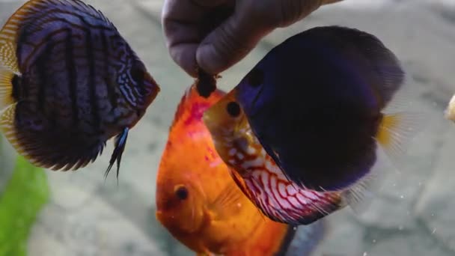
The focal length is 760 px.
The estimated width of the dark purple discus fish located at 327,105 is 108 millimetres.
